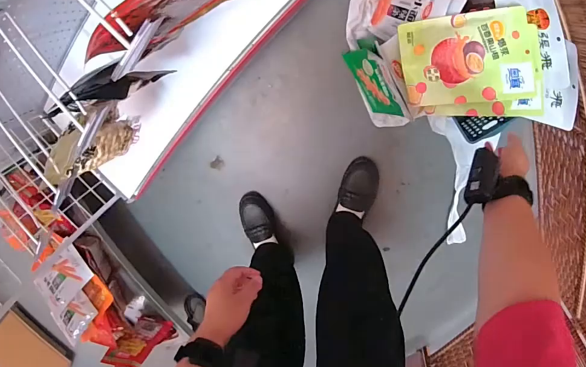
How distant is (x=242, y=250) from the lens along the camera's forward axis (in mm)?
1100

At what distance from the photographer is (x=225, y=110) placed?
0.89 m

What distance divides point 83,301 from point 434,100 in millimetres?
963

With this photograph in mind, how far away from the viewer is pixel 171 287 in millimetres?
1172

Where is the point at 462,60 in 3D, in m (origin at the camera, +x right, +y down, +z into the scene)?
(0.278, -0.205, 0.545)

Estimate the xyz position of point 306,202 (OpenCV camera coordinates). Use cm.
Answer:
(3.4, 4.9, 97.3)

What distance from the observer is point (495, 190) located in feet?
1.25

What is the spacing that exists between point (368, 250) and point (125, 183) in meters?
0.61

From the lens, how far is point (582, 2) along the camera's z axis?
0.35 metres

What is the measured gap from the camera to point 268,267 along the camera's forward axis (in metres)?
0.90

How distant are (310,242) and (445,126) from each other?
466 millimetres

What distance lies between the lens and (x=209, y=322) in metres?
0.43

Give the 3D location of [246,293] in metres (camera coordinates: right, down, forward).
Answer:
(-0.062, 0.142, 0.465)

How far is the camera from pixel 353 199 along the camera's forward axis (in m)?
0.89

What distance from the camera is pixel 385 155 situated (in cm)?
90.5

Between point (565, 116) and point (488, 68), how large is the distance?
0.17 meters
